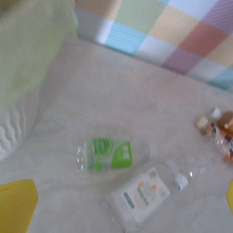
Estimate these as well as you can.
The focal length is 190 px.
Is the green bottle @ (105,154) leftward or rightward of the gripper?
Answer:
left
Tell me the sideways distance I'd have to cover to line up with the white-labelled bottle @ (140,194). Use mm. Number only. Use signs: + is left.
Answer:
-18
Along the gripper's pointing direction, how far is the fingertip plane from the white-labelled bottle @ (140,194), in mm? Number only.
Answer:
178
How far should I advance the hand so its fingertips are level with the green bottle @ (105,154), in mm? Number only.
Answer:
207
